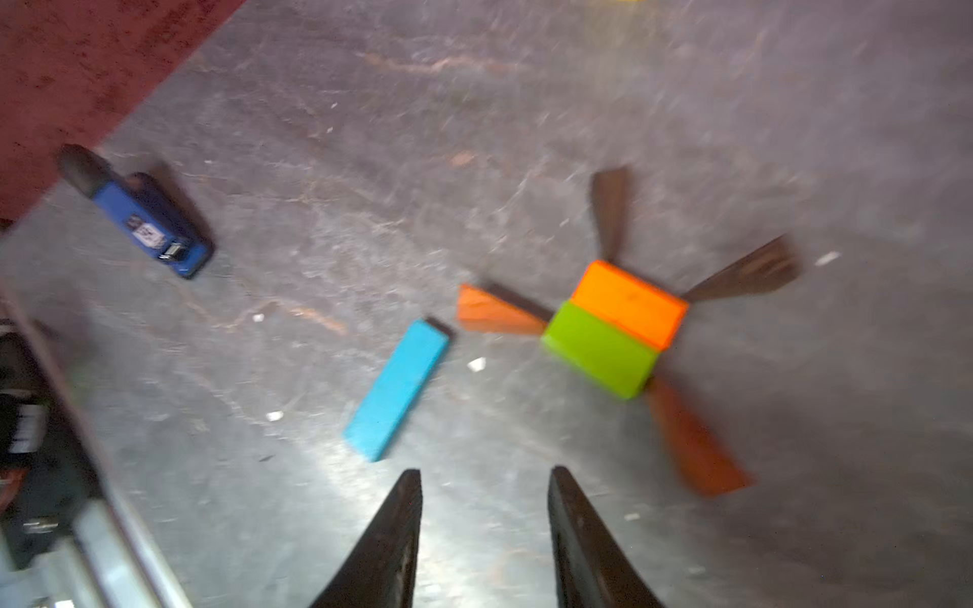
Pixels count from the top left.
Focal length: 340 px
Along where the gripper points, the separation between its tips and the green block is 11 cm.
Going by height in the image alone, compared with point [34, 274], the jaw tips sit lower.
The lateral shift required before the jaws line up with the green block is 6 cm right.
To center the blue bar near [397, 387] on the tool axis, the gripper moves 6 cm left and 7 cm down.
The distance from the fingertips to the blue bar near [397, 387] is 15 cm.
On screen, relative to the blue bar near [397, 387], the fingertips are lower.
